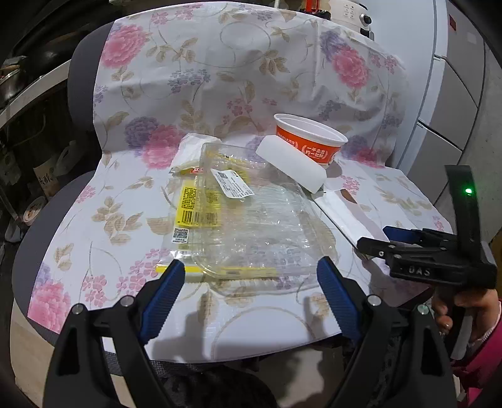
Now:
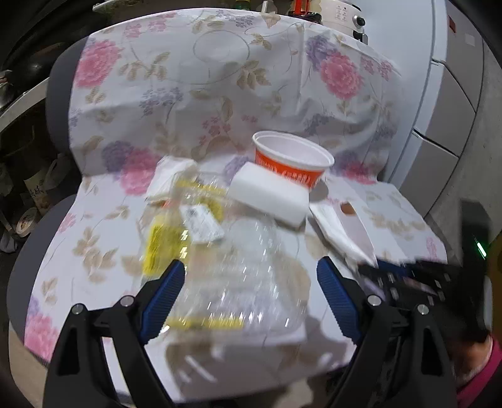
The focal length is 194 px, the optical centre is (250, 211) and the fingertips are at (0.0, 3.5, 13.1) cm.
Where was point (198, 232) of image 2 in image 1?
[230, 190]
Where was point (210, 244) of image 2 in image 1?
[243, 200]
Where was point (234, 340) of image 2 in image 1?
[269, 287]
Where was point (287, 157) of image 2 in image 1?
[307, 132]
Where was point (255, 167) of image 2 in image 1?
[279, 138]
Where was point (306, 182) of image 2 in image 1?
[324, 158]
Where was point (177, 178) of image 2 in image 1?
[205, 147]
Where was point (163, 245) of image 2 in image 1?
[196, 203]
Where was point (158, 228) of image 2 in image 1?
[188, 188]
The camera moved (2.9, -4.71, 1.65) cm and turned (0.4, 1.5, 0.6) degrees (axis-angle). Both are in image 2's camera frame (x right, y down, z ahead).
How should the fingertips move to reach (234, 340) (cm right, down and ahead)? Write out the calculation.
In image 1: (269, 287)
Lens distortion: too large to triangulate
Depth ≈ 15.1 cm
Right of the camera ≈ -1.5 cm
Down from the camera ≈ 12.1 cm
From the fingertips = (right, down, depth) - fingertips = (-1.5, 12.1, 15.1) - (0.0, 3.5, 13.1) = (-1.5, 8.6, 2.0) cm
Between the fingers? no
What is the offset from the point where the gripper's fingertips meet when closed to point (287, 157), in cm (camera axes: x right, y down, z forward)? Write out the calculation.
In image 1: (307, 132)
Lens distortion: too large to triangulate
Depth ≈ 26.2 cm
Right of the camera ≈ 5.3 cm
Down from the camera ≈ -7.6 cm
From the fingertips = (right, down, depth) - fingertips = (5.3, -7.6, 26.2) - (0.0, 3.5, 13.1) = (5.3, -11.1, 13.1) cm
Between the fingers? no
